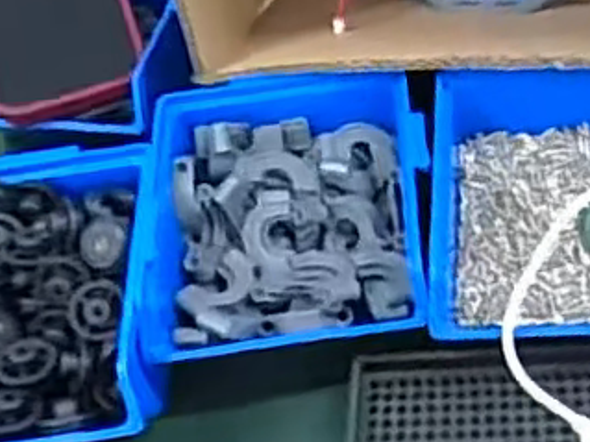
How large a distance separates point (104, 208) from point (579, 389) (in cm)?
21.6

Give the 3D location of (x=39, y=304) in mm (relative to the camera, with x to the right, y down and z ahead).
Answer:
(-107, 35, 477)

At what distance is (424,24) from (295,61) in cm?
6.9

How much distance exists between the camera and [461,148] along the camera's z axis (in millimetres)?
487

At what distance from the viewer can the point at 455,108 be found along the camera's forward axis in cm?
47.3

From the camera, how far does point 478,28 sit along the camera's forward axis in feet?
1.628

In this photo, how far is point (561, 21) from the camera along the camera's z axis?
499 millimetres

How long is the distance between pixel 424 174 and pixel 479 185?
48 mm

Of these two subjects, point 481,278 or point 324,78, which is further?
point 324,78

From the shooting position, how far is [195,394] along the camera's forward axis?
0.491 metres

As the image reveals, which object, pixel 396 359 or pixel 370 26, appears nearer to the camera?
pixel 396 359

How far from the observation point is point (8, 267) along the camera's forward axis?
18.68 inches

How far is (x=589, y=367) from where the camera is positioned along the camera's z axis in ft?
1.380

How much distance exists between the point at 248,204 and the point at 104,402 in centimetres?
10.5

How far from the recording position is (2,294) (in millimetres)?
475

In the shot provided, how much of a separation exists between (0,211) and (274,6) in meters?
0.177

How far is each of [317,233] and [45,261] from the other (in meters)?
0.118

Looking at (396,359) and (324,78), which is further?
(324,78)

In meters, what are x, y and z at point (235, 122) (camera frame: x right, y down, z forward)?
(-0.027, -0.046, 0.500)

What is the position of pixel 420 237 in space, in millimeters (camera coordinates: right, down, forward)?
(50, 7, 418)
